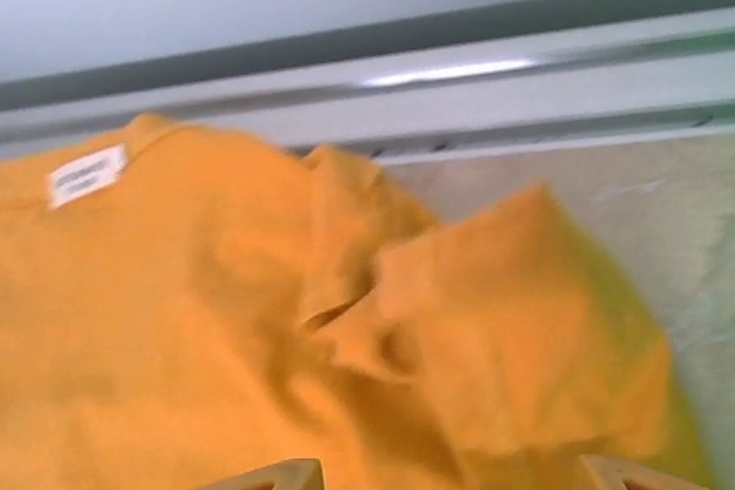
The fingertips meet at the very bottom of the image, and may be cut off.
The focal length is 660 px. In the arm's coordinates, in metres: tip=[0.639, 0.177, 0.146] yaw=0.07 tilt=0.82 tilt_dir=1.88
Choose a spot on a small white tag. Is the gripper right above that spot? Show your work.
Small white tag: at (88, 173)
Spot straight below the gripper: (535, 481)
Offset right in the image ≈ -0.201 m
Offset up in the image ≈ 0.130 m
Image right, in the arm's axes = (cos(yaw), sin(yaw)) = (cos(0.07), sin(0.07)) = (0.998, 0.070)
Image up, in the arm's axes = (-sin(yaw), cos(yaw)) = (-0.070, 0.998)
Move = offset right * image right + offset up * image up = -0.201 * (0.998, 0.070) + 0.130 * (-0.070, 0.998) = (-0.210, 0.116) m
New position = tip + move = (0.639, 0.177) + (-0.210, 0.116) = (0.429, 0.293) m
Distance to move = sqrt((-0.210)^2 + 0.116^2) = 0.240 m
Lined up (within 0.02 m)? 0.240 >= 0.02, so no
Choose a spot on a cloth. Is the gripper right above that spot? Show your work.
Cloth: at (243, 306)
Spot straight below the gripper: (535, 481)
Offset right in the image ≈ -0.113 m
Offset up in the image ≈ 0.062 m
Image right, in the arm's axes = (cos(yaw), sin(yaw)) = (cos(0.07), sin(0.07)) = (0.998, 0.070)
Image up, in the arm's axes = (-sin(yaw), cos(yaw)) = (-0.070, 0.998)
Move = offset right * image right + offset up * image up = -0.113 * (0.998, 0.070) + 0.062 * (-0.070, 0.998) = (-0.117, 0.054) m
New position = tip + move = (0.639, 0.177) + (-0.117, 0.054) = (0.522, 0.231) m
Distance to move = sqrt((-0.117)^2 + 0.054^2) = 0.129 m
Lined up (within 0.02 m)? 0.129 >= 0.02, so no
